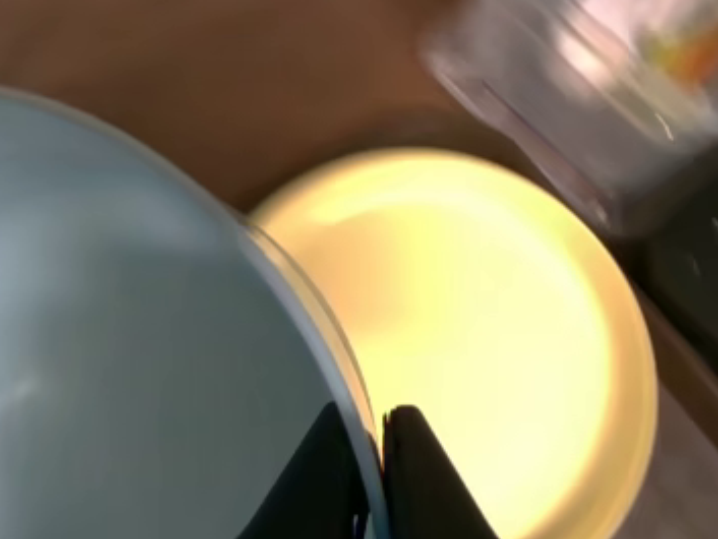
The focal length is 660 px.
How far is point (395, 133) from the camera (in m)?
0.328
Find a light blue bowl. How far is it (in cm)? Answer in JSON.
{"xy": [31, 381], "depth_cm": 12.7}
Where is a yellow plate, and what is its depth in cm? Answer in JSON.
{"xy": [464, 275], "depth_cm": 29.9}
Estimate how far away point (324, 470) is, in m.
0.072
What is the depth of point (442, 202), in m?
0.304
